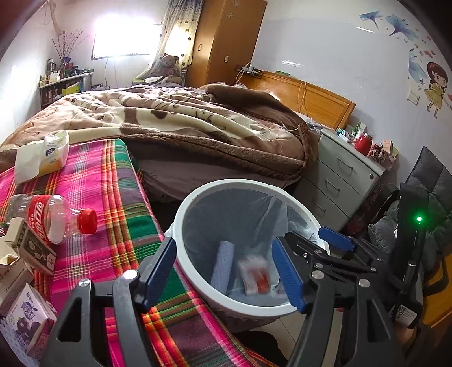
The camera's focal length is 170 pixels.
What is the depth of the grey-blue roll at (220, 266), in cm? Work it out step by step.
Physical size ≈ 3.1 cm
Opposite edges: (214, 265), (231, 269)
Apparent size = sqrt((231 - 214)^2 + (269 - 265)^2) = 17 px
Distance = focal length * physical size / apparent size = 170 * 3.1 / 17 = 31.0 cm
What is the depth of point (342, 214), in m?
0.765
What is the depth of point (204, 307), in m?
0.150
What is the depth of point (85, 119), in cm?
52.7
